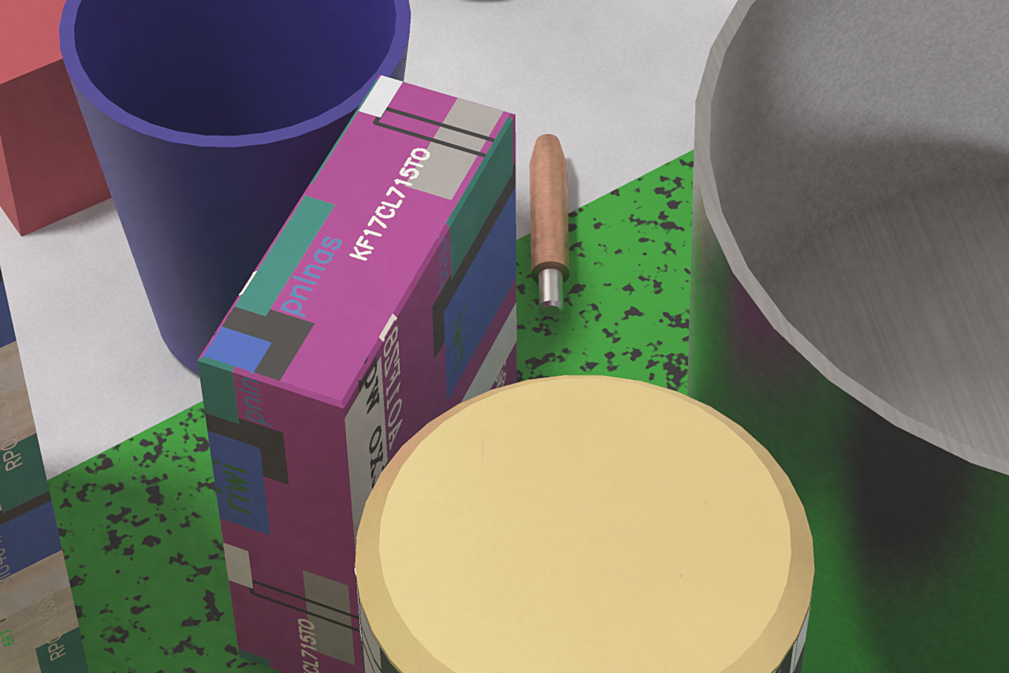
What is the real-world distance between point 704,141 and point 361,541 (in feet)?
0.389

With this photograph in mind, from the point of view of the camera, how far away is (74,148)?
627 millimetres

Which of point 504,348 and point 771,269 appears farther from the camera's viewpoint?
point 771,269

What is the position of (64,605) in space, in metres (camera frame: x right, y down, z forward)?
(-0.083, 0.051, 0.519)

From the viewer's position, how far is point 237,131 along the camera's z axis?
2.011 ft

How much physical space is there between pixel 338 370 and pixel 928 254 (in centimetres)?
18.9

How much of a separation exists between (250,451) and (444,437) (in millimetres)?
59

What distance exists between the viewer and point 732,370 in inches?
20.39

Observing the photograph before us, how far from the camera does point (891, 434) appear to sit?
478mm

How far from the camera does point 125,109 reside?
0.586m

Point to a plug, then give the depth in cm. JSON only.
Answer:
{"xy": [549, 223], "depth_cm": 62.4}

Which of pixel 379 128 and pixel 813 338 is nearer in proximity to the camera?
pixel 379 128

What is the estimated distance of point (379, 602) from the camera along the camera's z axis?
436 millimetres

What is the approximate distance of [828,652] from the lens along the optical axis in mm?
541

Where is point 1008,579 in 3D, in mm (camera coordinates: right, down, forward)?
(90, 43, 490)

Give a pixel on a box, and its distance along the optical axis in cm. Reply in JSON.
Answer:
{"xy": [355, 355], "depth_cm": 48.6}

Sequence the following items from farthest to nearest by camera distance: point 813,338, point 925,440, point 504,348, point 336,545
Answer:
point 813,338
point 504,348
point 336,545
point 925,440

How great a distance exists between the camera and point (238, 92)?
606 mm

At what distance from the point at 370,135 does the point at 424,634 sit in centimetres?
12.5
